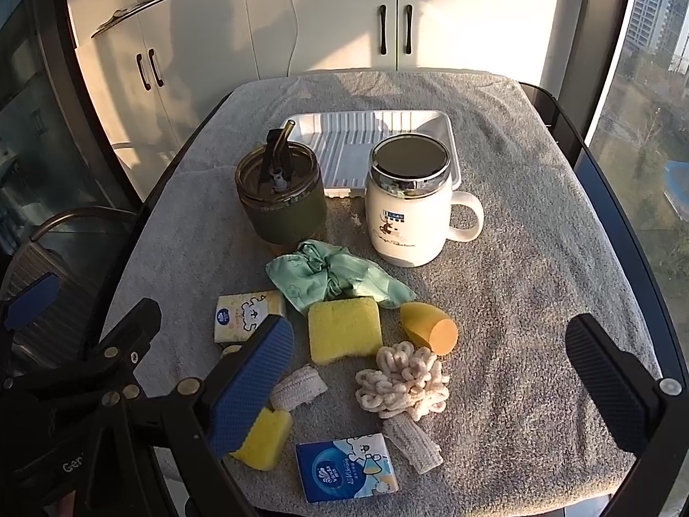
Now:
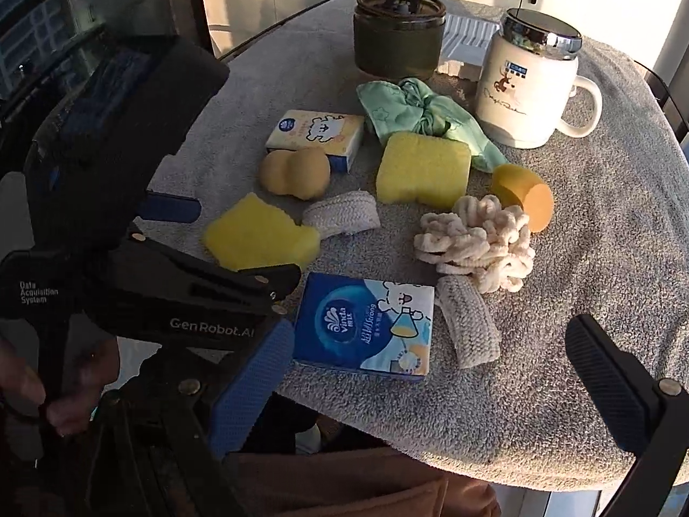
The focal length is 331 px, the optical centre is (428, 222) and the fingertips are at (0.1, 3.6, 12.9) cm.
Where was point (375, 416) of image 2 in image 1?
out of view
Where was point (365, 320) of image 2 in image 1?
[345, 470]
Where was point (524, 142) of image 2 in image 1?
[421, 260]
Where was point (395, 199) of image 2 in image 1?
[331, 361]
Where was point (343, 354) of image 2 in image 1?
[340, 494]
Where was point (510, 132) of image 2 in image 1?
[406, 259]
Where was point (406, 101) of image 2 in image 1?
[311, 267]
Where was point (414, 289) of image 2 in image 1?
[369, 439]
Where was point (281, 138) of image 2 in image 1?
[224, 332]
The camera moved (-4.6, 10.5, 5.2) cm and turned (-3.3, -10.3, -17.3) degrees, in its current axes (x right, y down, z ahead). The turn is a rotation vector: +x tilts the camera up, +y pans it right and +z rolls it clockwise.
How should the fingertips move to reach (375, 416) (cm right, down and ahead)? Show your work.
Match in image 1: out of view, so can't triangulate
Depth: about 16.1 cm
Right of the camera: about -3.0 cm
Down from the camera: about 10.9 cm
Offset = (right, down, depth) - fingertips = (-3.0, 10.9, 16.1) - (0.1, 3.6, 12.9) = (-3.1, 7.3, 3.2) cm
Is that point where the fingertips would close? no
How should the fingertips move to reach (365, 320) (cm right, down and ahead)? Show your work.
Match in image 1: (345, 470)
Lens distortion: too large to triangulate
Depth: about 16.7 cm
Right of the camera: about -3.3 cm
Down from the camera: about 5.1 cm
Offset = (right, down, depth) - fingertips = (-3.3, 5.1, 16.7) - (0.1, 3.6, 12.9) = (-3.4, 1.5, 3.8) cm
Is that point where the fingertips would close? no
